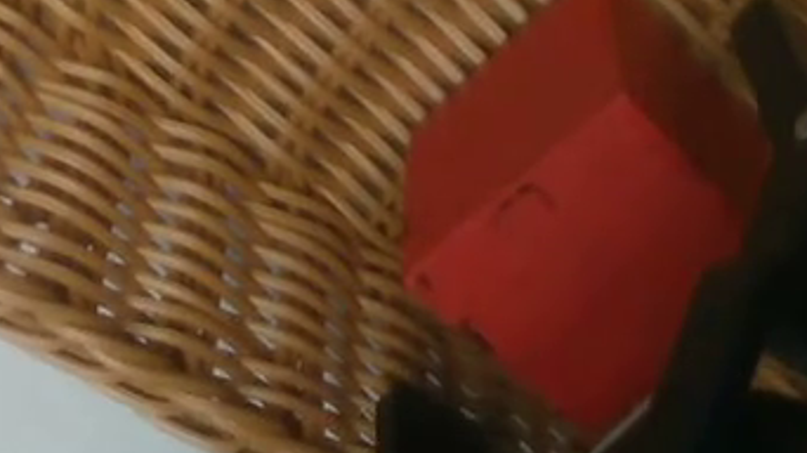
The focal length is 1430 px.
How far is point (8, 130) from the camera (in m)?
0.254
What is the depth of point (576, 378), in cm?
24.8
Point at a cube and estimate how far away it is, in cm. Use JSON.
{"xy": [584, 232], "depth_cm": 23.0}
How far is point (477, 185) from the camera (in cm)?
23.6
